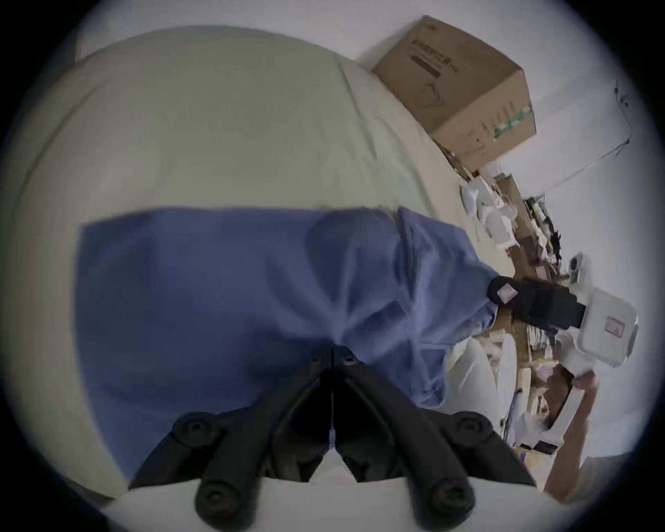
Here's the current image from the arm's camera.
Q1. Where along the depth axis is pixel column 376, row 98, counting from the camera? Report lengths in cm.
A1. Pixel column 376, row 98 sits about 40.8 cm away.

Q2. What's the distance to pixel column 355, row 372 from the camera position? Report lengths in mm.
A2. About 75 mm.

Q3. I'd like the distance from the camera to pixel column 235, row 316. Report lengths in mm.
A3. Looks like 102 mm.

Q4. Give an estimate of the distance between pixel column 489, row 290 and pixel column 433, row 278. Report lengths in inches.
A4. Close to 3.3 in.

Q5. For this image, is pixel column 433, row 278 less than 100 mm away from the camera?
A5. No.

